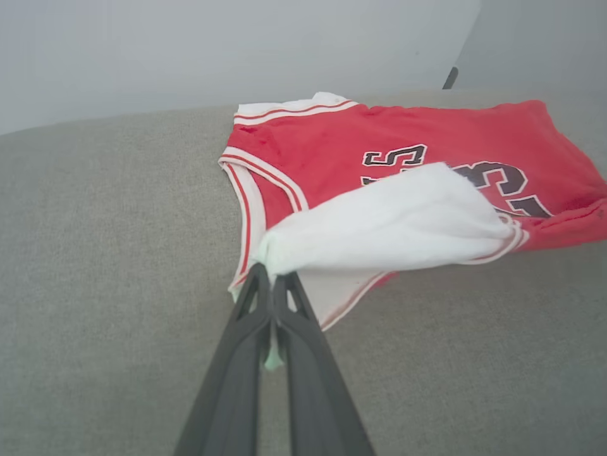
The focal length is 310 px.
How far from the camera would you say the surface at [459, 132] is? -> ~37.9 centimeters.
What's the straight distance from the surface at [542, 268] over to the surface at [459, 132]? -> ~17.7 centimeters.
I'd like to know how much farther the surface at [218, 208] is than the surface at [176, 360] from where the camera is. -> ~7.6 centimeters.
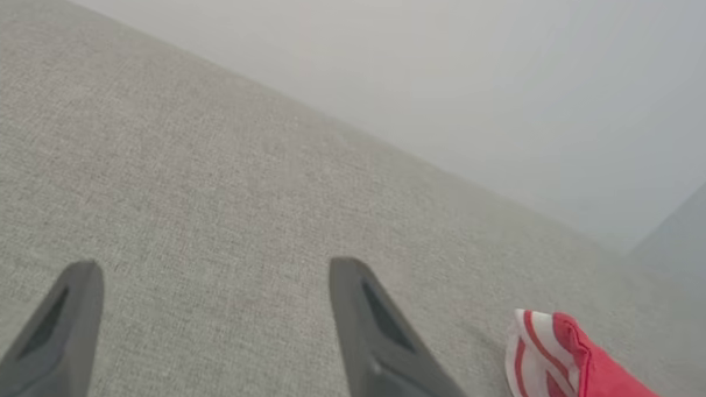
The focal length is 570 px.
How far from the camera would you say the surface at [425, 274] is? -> ~33.0 centimeters.
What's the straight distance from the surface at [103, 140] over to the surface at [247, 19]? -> ~42.4 centimeters.
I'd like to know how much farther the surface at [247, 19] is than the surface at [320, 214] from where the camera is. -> ~34.2 centimeters.
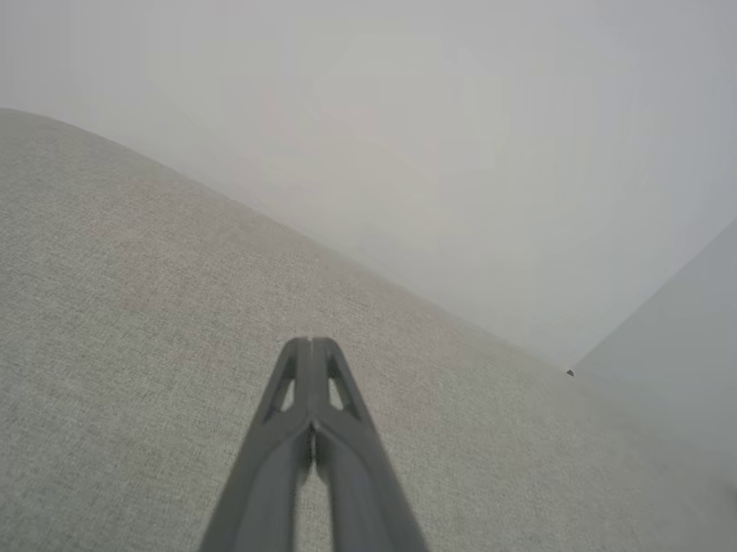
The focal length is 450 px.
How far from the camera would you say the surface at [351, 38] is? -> ~57.4 centimeters.
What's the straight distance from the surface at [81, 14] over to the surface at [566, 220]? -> ~73.4 centimeters.
